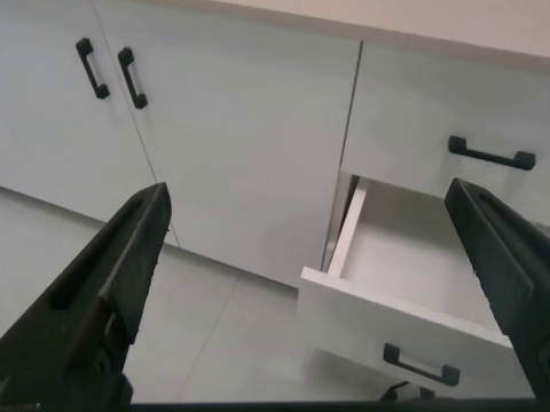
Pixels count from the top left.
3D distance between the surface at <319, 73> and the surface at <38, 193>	89.1 centimeters
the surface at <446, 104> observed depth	44.2 centimeters
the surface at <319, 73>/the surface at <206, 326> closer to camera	the surface at <319, 73>
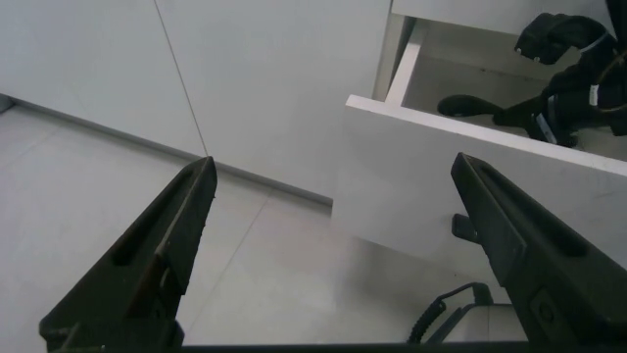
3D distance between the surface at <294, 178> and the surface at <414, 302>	35.9 centimeters
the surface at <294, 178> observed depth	71.0 centimeters
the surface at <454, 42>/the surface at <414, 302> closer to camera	the surface at <454, 42>
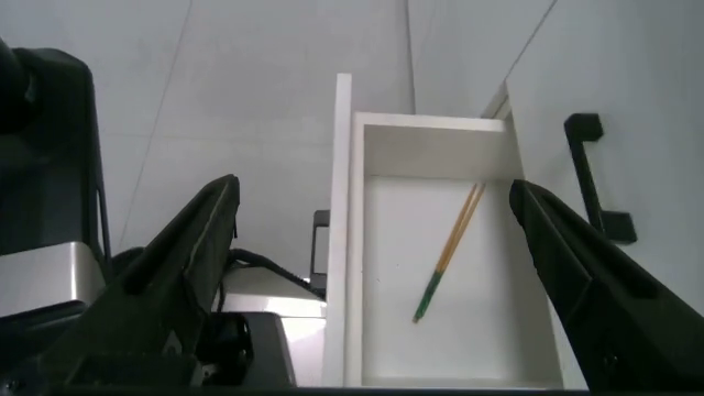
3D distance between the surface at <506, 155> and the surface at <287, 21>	94.1 centimeters
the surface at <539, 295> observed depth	48.0 centimeters
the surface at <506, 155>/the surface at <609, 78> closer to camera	the surface at <609, 78>
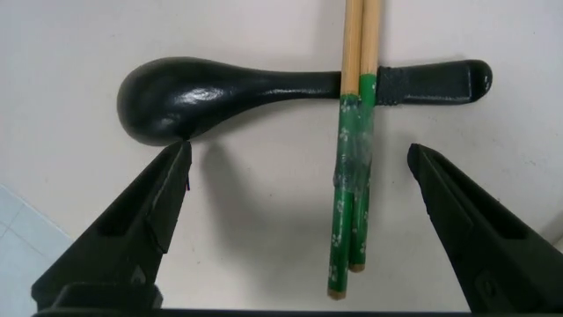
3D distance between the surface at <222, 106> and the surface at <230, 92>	0.8 centimeters
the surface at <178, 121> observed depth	13.5 centimeters
